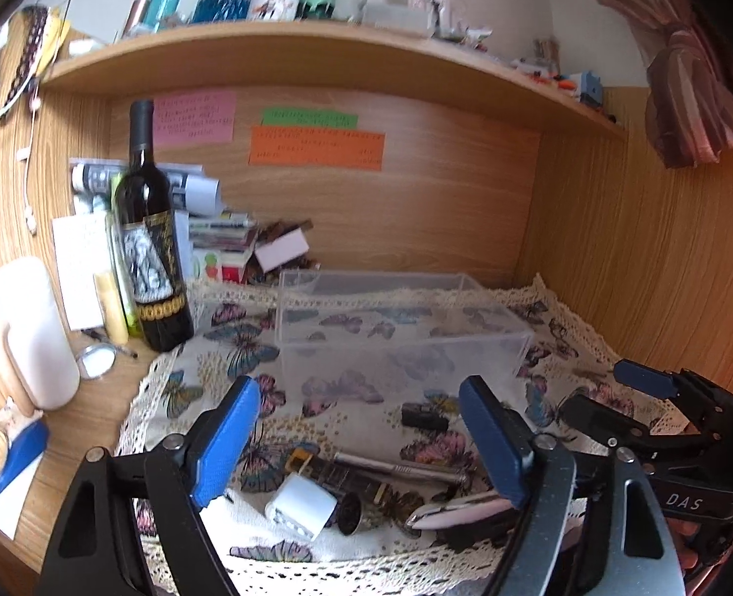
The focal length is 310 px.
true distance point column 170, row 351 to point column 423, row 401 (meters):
0.29
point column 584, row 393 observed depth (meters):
0.27
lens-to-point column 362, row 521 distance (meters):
0.15
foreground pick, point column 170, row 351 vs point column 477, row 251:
point column 170, row 351
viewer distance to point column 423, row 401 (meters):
0.28
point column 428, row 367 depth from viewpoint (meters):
0.27
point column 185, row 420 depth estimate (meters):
0.22
